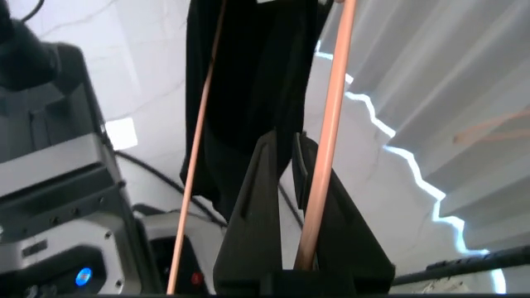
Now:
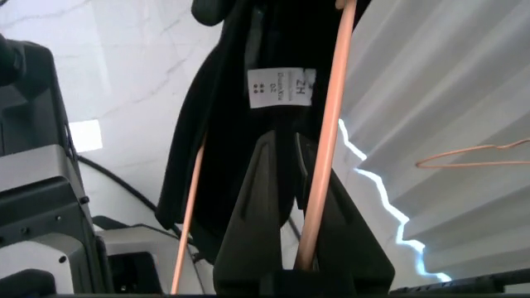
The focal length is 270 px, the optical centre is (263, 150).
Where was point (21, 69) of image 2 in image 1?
[57, 68]
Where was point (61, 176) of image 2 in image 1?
[99, 162]
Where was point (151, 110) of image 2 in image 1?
[177, 102]
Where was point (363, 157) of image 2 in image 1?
[392, 134]
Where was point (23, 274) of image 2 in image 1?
[76, 247]
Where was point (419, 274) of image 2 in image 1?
[459, 251]
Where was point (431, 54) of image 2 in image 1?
[463, 16]
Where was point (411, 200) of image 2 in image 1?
[447, 176]
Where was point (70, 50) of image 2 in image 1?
[99, 51]
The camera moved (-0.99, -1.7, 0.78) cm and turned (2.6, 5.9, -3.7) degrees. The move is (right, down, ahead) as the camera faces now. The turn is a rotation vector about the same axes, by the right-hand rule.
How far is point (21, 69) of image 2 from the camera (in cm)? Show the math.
In image 1: (57, 68)
Lens distortion: small
Without the rotation = (57, 68) rotated by (-2.6, -5.9, 3.7) degrees = (19, 60)
Parallax in y = 60 - 69 = -9 px, too small to triangulate
Estimated depth ≈ 40.3 cm
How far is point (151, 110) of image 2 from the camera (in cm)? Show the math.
In image 1: (177, 102)
Lens distortion: small
Without the rotation = (177, 102) rotated by (-2.6, -5.9, 3.7) degrees = (149, 106)
Parallax in y = 106 - 110 = -4 px, too small to triangulate
Estimated depth ≈ 134.0 cm
